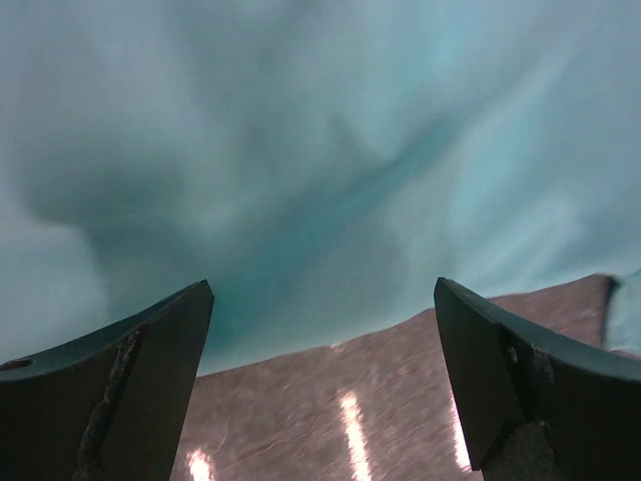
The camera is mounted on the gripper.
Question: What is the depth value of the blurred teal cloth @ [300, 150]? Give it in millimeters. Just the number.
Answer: 158

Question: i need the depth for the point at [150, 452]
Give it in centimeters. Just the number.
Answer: 9.9

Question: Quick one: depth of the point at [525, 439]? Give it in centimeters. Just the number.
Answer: 8.2

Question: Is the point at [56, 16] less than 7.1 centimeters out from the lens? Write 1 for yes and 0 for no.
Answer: 0

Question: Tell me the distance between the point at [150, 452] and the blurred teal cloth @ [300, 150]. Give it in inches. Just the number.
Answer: 4.5

